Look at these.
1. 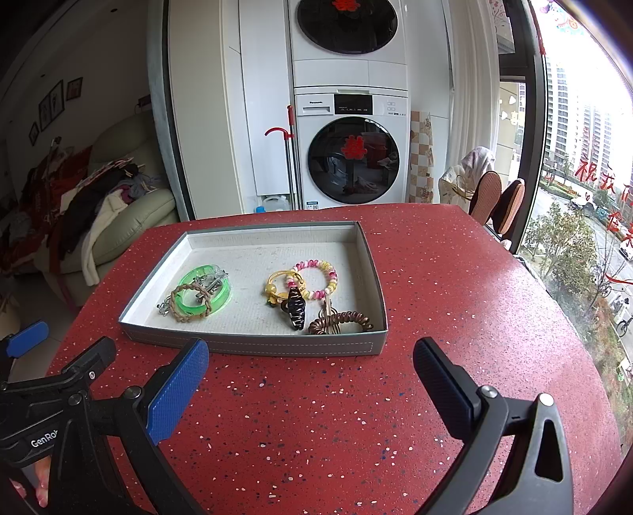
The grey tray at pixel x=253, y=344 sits 207 mm from the camera.
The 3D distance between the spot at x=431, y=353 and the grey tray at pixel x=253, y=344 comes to 161 mm.
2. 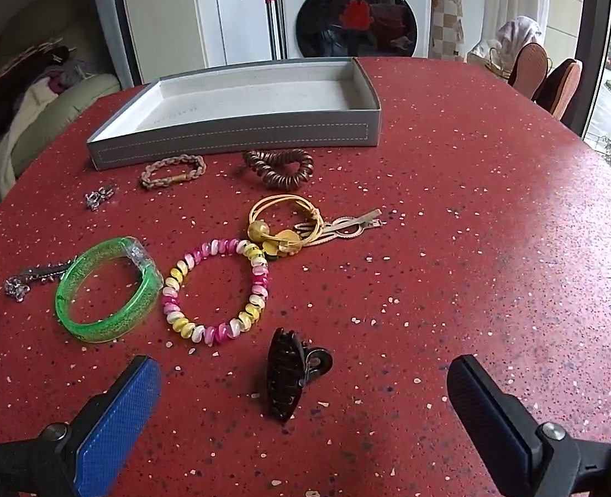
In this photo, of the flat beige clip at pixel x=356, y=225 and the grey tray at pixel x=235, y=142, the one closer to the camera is the flat beige clip.
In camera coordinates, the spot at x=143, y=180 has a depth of 270 mm.
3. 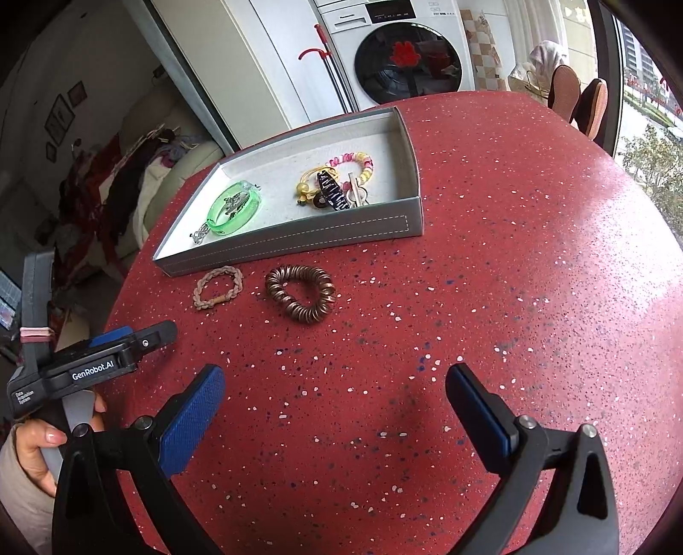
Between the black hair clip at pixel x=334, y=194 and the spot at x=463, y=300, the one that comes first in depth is the spot at x=463, y=300.
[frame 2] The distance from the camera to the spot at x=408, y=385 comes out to 142 mm.
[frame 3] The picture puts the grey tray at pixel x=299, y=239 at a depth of 204 mm.
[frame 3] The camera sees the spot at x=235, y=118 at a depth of 879 mm.
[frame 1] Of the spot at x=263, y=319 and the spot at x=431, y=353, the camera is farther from the spot at x=263, y=319.
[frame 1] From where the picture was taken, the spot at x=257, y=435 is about 159 mm away.
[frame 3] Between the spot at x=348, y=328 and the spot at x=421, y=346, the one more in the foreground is the spot at x=421, y=346.
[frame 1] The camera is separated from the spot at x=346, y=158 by 1175 mm.
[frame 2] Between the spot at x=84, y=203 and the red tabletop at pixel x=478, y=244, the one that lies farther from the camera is the spot at x=84, y=203.
